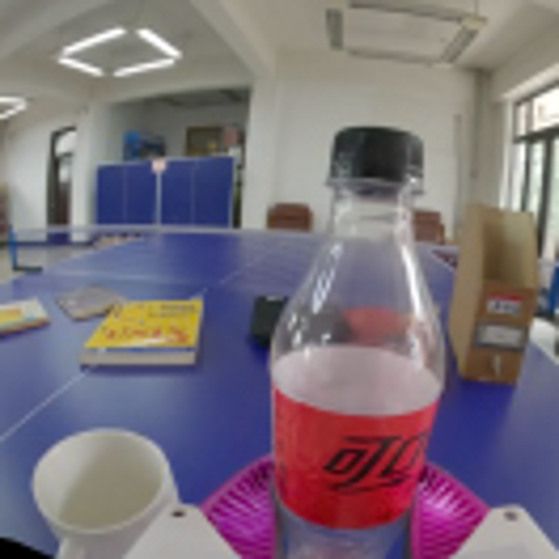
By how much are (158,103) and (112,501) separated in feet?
32.67

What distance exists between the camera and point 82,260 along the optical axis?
1.30m

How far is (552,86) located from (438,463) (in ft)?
17.25

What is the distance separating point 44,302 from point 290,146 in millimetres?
5881

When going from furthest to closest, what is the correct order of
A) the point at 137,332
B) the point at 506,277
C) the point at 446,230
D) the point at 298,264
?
the point at 446,230
the point at 298,264
the point at 137,332
the point at 506,277

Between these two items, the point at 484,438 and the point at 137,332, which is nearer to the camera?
the point at 484,438

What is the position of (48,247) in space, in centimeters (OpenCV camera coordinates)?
(-536.7, -84.0, 722.4)

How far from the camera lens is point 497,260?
49.1 cm

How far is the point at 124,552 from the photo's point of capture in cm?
13.9

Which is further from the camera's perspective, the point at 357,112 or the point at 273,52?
the point at 357,112

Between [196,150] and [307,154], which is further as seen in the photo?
[196,150]

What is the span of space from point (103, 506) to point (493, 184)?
633.6cm

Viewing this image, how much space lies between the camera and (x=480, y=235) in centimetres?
47.2

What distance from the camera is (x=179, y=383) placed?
0.45 meters

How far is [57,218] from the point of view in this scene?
25.607 ft

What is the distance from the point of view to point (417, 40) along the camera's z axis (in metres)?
4.53

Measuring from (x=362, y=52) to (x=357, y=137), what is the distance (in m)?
5.66

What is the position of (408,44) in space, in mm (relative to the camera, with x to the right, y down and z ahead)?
(1830, -3804, 4740)

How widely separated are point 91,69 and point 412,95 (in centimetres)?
556.0

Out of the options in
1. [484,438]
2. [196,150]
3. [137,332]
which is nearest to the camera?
[484,438]

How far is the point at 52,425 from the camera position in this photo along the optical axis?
32.3 centimetres

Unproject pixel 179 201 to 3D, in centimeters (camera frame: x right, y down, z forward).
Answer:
(-182.8, -142.2, 645.5)

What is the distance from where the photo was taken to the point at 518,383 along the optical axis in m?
0.43
